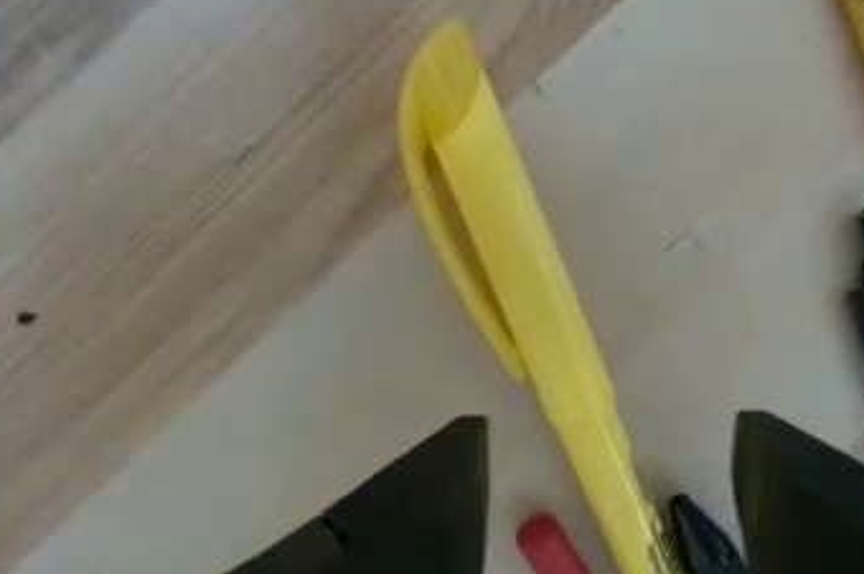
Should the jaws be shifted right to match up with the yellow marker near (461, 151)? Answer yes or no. No.
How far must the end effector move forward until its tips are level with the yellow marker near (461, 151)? Roughly 2.2 cm.
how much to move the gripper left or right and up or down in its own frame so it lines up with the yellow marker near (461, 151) 2.2 cm to the left / 3.6 cm up.
